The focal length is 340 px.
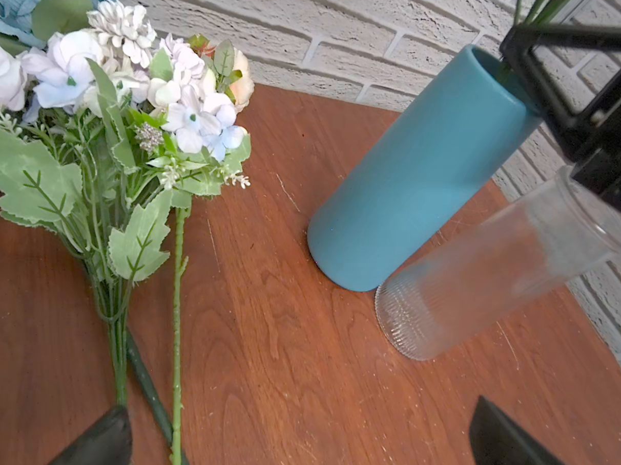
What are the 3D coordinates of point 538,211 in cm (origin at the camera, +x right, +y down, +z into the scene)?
(15.7, -1.4, 24.2)

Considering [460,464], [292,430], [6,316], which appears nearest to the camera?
[6,316]

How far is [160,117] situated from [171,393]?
0.573 ft

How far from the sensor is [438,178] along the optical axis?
0.26 meters

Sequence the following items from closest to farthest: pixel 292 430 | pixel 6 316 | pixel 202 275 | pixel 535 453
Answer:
1. pixel 535 453
2. pixel 6 316
3. pixel 292 430
4. pixel 202 275

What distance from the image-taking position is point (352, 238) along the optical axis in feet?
1.04

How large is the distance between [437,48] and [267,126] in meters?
0.37

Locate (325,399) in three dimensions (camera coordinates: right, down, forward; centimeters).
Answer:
(1.2, 12.9, 29.0)

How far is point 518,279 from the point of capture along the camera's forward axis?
261 mm

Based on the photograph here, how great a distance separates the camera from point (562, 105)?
0.20m

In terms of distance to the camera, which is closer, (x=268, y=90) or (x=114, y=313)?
(x=114, y=313)

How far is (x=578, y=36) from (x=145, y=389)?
1.037 feet

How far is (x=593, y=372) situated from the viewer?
19.78 inches

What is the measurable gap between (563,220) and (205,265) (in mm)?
269

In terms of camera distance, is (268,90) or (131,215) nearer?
(131,215)

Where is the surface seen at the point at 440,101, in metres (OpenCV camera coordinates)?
(0.090, -0.085, 0.239)

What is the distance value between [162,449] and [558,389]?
468mm

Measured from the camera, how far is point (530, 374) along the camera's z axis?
43.4 cm

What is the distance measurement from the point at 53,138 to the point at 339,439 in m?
0.28

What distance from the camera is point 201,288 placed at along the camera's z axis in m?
0.29

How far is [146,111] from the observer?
22.6 cm

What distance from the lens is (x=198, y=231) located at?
1.022 ft

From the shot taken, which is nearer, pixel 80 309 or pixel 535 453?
pixel 535 453
